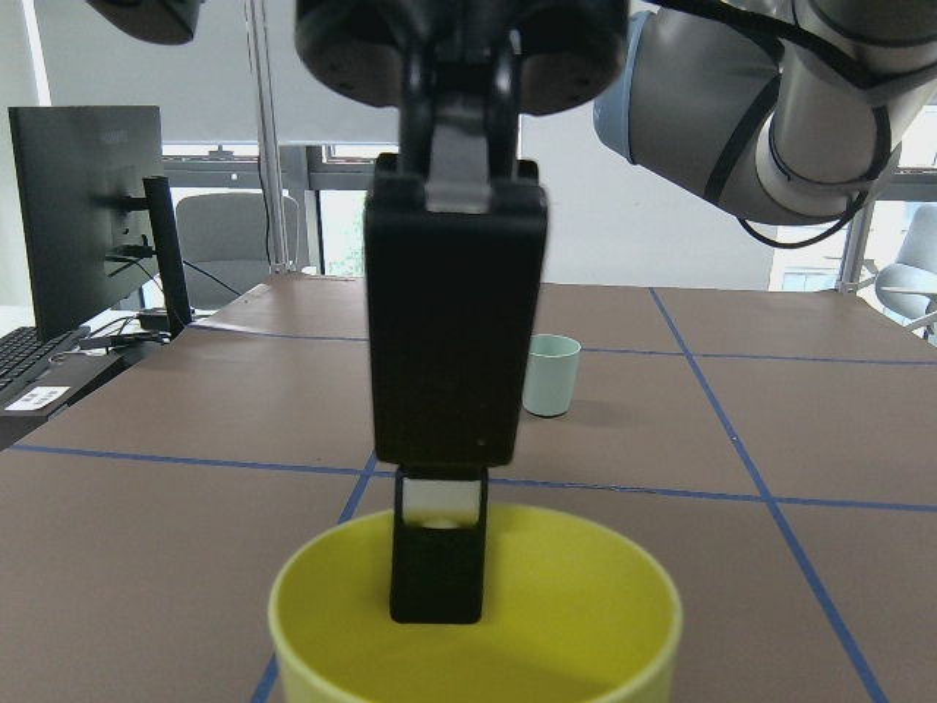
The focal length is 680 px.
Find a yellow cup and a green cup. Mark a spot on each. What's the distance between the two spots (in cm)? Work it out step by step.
Yellow cup: at (483, 621), depth ≈ 19.2 cm
Green cup: at (551, 375), depth ≈ 80.6 cm
Offset in the image plane ≈ 10.6 cm
Depth offset = 80.6 - 19.2 = 61.4 cm
Straight-line distance = √(offset in the image plane² + depth offset²) = √(10.6² + 61.4²) = 62.3 cm
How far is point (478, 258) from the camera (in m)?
0.099
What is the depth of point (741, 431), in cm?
80.3
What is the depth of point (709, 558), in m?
0.576
